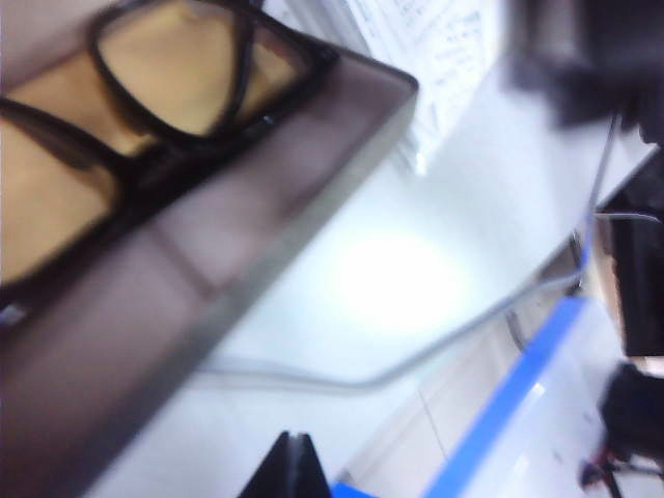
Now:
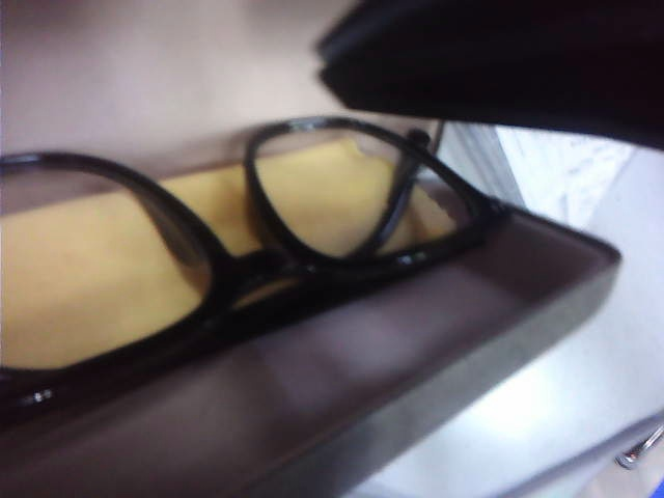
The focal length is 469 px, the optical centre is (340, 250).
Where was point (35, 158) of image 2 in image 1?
out of view
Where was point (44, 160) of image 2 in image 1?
out of view
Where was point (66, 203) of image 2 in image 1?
out of view
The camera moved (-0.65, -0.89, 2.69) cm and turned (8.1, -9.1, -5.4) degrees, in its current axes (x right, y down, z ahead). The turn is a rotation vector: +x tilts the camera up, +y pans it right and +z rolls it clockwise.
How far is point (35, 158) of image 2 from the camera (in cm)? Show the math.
Same point in image 1: out of view, so can't triangulate
Estimated depth ≈ 10.0 cm
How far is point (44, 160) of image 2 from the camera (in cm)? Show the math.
Same point in image 1: out of view, so can't triangulate
Estimated depth ≈ 9.8 cm
